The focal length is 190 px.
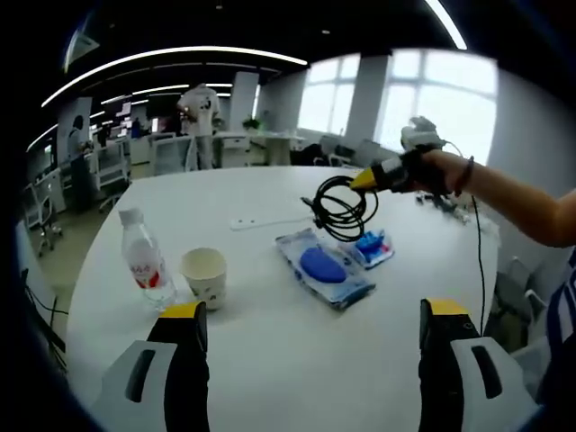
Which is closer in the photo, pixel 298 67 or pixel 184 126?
pixel 184 126

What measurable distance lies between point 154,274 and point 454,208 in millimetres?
1331

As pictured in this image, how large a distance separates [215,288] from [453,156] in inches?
15.90

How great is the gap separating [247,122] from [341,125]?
1.746 meters

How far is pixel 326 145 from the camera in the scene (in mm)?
2940

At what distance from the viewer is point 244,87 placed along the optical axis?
4363mm

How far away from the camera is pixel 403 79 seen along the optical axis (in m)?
1.911

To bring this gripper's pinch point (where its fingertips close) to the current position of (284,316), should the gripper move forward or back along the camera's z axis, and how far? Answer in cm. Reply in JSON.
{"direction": "forward", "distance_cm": 14.6}

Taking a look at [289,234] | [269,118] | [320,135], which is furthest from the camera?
[269,118]

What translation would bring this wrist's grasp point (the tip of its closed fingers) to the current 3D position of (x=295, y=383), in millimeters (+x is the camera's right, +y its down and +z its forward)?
(-13, 152, 50)

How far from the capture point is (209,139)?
6.968 ft

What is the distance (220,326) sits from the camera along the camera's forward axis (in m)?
0.229

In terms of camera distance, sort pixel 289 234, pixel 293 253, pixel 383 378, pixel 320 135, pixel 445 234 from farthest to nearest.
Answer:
pixel 320 135, pixel 445 234, pixel 289 234, pixel 293 253, pixel 383 378

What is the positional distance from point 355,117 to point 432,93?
53.69 inches

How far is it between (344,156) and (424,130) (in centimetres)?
239.0

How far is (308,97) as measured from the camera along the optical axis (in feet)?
12.016

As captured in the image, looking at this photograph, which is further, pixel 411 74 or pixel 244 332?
pixel 411 74

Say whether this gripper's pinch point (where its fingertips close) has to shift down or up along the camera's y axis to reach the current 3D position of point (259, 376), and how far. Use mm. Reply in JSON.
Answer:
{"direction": "down", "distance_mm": 144}

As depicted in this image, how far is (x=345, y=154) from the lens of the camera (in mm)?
2529

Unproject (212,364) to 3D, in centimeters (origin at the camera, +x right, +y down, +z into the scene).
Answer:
(-12.4, 18.4, 17.3)

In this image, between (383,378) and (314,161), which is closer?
(383,378)

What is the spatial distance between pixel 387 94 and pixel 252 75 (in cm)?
426.6

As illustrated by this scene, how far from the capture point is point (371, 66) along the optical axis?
2206mm

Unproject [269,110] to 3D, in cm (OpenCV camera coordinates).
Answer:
(-117.1, -337.2, 499.9)

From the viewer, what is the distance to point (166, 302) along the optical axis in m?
0.209

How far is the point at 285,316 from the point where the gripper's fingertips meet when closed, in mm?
178

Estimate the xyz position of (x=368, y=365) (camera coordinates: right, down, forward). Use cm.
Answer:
(8.6, 20.5, 20.5)
